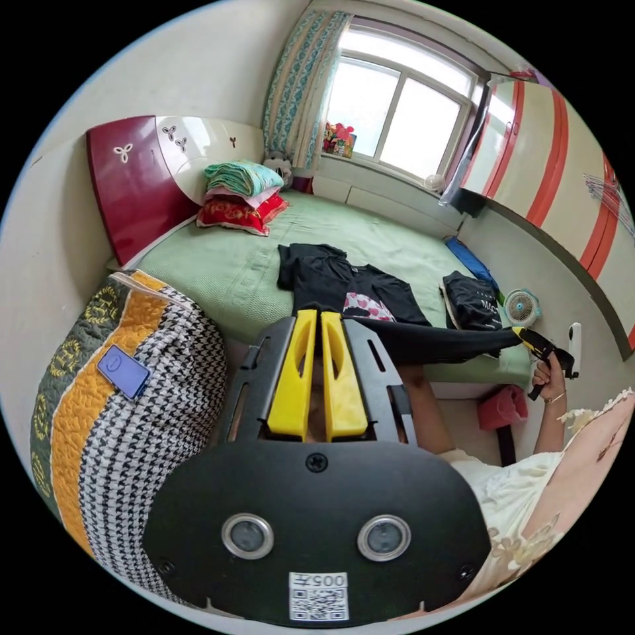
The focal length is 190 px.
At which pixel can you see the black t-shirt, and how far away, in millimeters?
(344,291), 854 millimeters

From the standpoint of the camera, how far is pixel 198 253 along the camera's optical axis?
2.630 feet

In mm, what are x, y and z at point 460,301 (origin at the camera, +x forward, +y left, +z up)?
(824, -745, 112)

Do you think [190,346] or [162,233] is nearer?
[190,346]

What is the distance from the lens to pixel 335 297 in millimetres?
820

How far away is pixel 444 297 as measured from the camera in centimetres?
98.8

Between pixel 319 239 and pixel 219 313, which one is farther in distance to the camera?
pixel 319 239

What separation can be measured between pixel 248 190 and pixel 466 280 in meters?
1.484

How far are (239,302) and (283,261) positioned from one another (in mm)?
328

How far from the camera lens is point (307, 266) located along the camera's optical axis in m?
0.870

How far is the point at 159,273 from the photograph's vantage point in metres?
0.639

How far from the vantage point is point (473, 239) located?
6.187 feet

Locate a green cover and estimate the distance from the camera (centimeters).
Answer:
[231,258], 84.2 centimeters

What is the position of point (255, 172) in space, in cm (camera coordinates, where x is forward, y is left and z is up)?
(102.2, 45.9, 106.5)

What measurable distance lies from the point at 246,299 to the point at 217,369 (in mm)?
377

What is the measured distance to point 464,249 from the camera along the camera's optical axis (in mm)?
1853

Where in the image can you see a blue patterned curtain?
(297, 86)

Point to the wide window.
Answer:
(390, 109)

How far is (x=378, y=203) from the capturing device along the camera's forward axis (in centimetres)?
207.8

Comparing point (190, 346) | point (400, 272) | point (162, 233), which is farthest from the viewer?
point (400, 272)

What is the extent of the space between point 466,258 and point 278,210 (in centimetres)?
216.0
